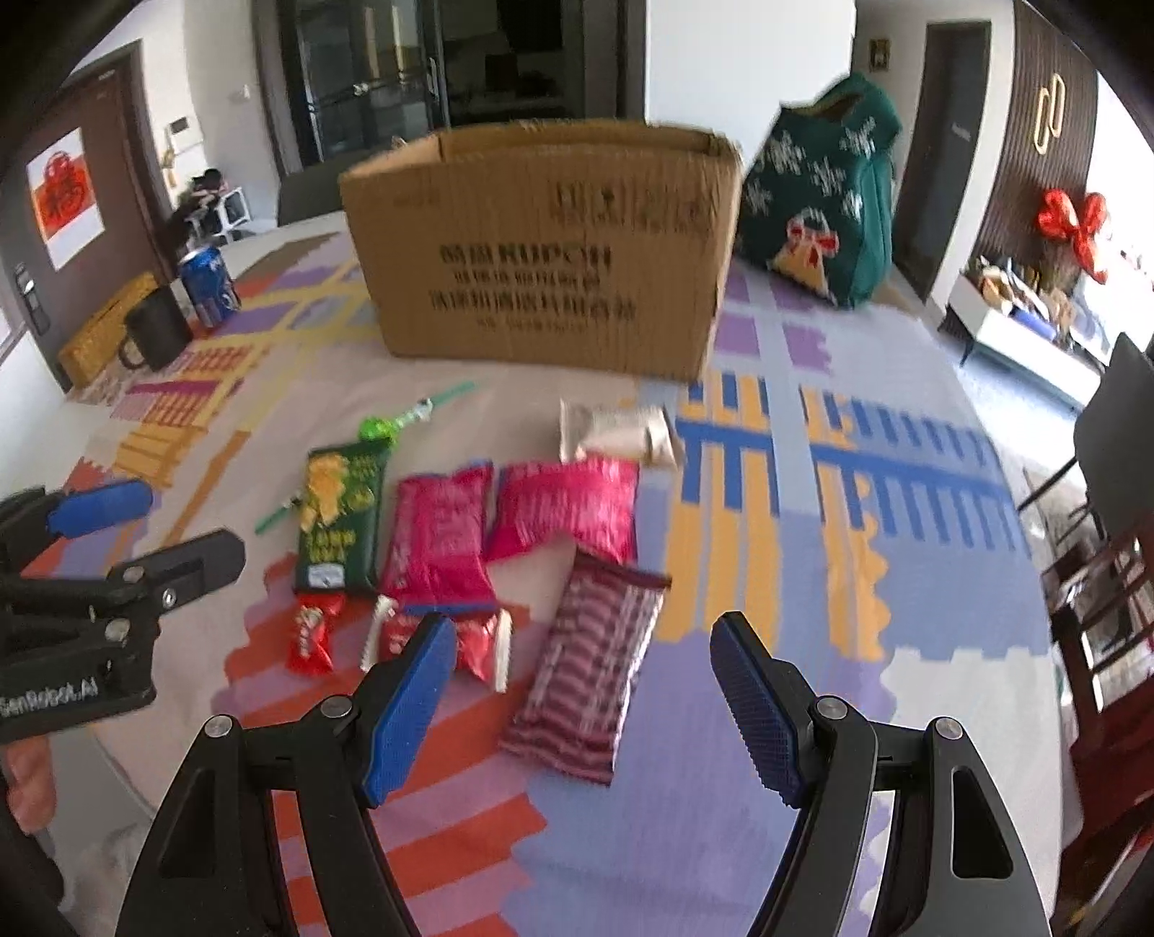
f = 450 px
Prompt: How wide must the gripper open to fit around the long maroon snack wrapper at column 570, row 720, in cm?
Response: 4.0cm

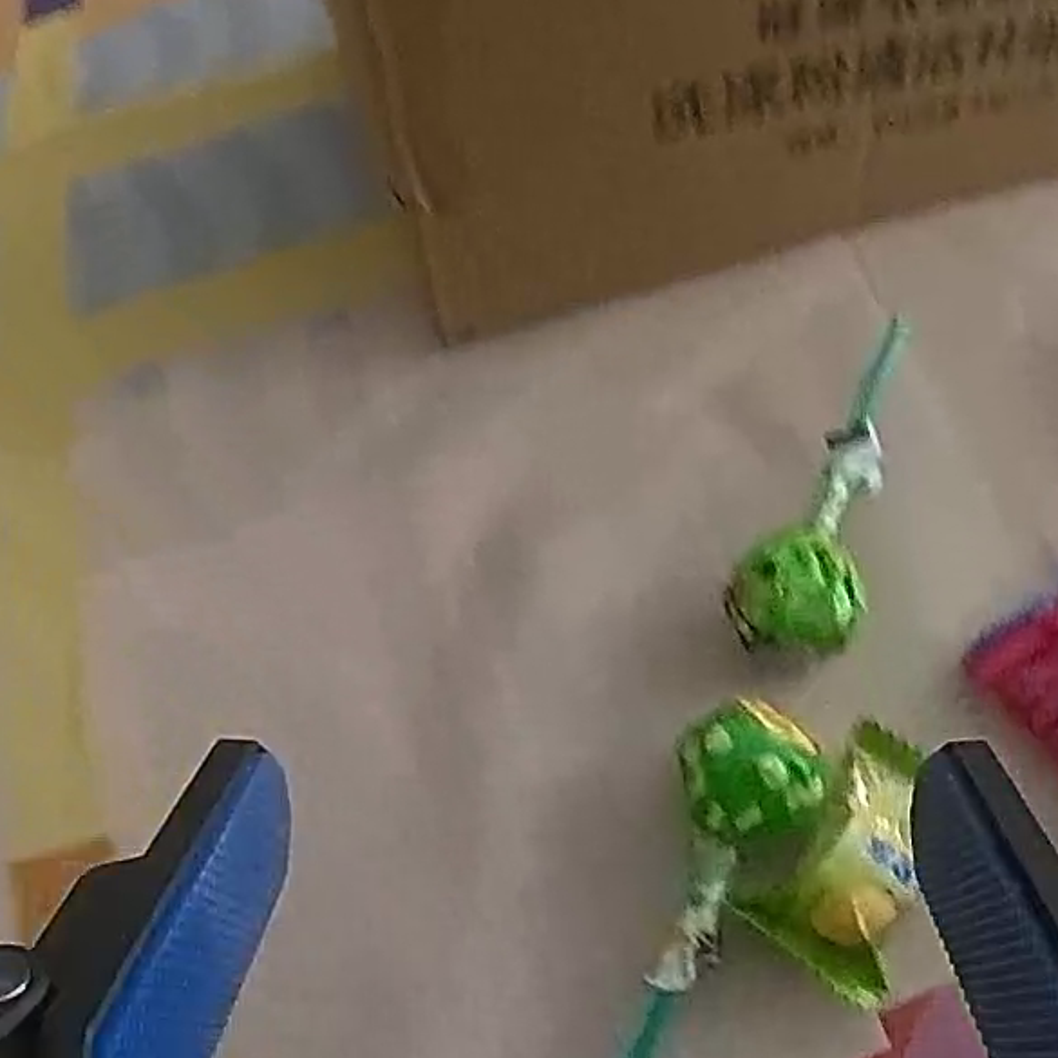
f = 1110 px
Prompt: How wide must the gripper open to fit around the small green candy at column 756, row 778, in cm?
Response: 2.3cm

